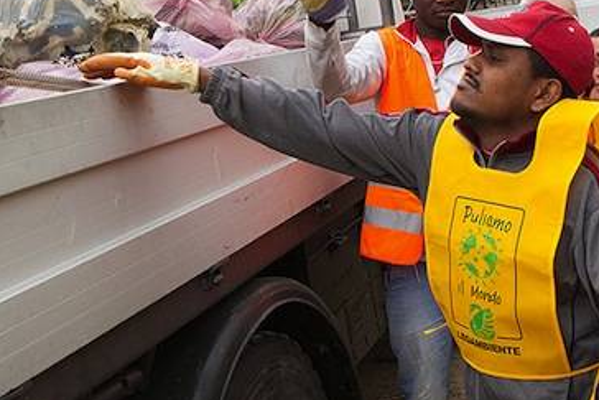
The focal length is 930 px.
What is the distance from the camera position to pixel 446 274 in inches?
77.4

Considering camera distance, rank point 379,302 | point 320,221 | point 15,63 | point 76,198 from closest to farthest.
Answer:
point 76,198 < point 15,63 < point 320,221 < point 379,302

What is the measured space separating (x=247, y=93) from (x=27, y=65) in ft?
1.81

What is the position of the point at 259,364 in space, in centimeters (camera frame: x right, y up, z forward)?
(-11, -42, 240)

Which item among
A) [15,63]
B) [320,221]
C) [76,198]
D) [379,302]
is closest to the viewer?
[76,198]

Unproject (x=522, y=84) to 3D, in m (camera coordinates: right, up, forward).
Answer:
(0.44, 0.23, 1.86)

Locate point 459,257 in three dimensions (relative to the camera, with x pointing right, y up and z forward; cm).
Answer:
(33, -12, 192)

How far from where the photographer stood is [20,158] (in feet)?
5.28

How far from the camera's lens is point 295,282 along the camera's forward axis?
8.60ft

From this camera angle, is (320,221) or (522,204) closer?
(522,204)

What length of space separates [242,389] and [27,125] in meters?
0.95

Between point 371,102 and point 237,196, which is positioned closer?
point 237,196

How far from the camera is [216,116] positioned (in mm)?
2208

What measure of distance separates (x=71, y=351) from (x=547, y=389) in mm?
928

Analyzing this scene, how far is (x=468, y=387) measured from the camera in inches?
84.2

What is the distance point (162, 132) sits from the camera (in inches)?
82.1

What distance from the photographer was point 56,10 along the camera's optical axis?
2.26 meters

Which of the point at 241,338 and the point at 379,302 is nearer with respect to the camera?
the point at 241,338

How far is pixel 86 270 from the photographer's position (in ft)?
5.74

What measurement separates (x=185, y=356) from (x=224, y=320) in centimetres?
15

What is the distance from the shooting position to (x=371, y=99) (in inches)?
121

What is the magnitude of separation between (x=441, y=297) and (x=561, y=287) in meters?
0.30

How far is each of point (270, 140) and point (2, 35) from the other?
70 centimetres
